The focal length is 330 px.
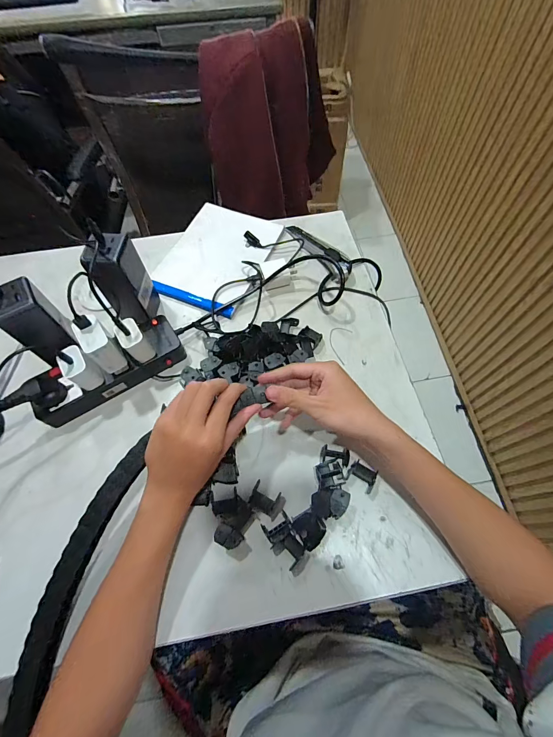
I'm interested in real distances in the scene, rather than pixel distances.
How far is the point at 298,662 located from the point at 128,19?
1834mm

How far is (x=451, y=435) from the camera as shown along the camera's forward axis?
4.339 feet

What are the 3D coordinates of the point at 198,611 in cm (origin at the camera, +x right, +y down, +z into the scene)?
(-8.4, 25.9, 34.8)

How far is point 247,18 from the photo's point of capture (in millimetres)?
1161

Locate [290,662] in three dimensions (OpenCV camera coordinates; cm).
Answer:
(2.0, 44.1, 49.0)

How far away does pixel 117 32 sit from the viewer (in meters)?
1.13

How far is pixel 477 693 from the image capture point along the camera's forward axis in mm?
454

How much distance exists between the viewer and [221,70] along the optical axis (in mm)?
580

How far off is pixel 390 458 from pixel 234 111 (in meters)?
0.68

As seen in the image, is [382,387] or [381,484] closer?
[381,484]

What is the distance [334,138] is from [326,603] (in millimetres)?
1658

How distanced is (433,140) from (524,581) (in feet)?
5.42

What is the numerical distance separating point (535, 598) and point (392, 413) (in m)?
0.23

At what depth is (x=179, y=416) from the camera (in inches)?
12.24

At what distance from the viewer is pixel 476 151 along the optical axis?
3.710ft

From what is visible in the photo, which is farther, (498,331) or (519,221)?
(498,331)

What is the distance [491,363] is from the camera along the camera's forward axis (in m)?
1.17

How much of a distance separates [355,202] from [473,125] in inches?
34.43

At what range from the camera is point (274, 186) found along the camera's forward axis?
74.2cm

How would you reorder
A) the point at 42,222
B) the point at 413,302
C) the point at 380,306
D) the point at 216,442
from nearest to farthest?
the point at 216,442 → the point at 380,306 → the point at 42,222 → the point at 413,302

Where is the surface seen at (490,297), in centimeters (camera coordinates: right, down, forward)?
(74.2, -24.6, 113.3)

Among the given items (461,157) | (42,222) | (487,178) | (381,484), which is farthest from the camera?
(461,157)

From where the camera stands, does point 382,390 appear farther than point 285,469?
Yes
